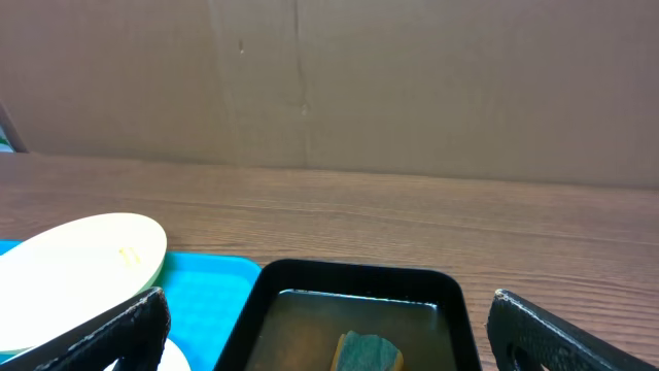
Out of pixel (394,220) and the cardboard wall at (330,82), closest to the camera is pixel (394,220).
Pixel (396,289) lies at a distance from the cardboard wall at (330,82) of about 365 mm.
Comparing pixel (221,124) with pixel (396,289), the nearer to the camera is pixel (396,289).
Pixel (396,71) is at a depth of 531 mm.
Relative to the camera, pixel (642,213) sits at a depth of 463 mm.
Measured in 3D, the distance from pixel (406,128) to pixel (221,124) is 345 mm.
